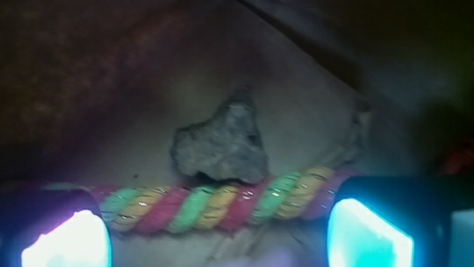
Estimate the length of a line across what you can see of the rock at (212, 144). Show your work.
Physical span ≈ 3.4 cm
Edges: (170, 156), (258, 133)
Span in the image = √((258 − 170)² + (156 − 133)²) = 91 px
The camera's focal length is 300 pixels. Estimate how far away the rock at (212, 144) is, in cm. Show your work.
Depth = focal length × physical span ÷ span in the image = 300 × 3.4 ÷ 91 = 11.2 cm
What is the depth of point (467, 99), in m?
0.105
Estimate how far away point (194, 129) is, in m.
0.112
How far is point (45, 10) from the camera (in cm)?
10.8
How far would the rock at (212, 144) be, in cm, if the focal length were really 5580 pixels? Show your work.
Depth = focal length × physical span ÷ span in the image = 5580 × 3.4 ÷ 91 = 208.5 cm
